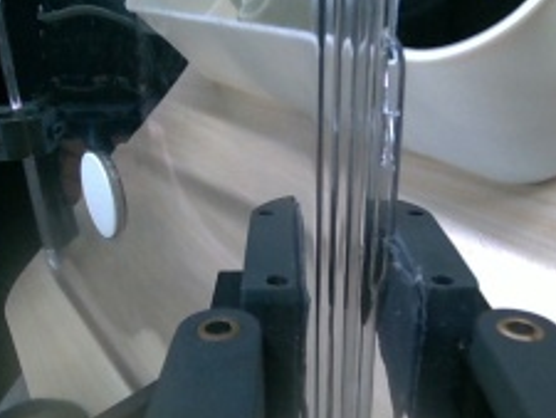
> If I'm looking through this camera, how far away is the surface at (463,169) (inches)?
8.2 inches or so.
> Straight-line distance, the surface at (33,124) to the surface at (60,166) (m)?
Estimated: 0.029 metres.
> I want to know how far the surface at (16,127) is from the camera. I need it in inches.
11.9 inches.
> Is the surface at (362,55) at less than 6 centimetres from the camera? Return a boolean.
False
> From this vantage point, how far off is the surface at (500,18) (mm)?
About 144 millimetres.
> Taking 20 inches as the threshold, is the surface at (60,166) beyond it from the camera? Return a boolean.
False
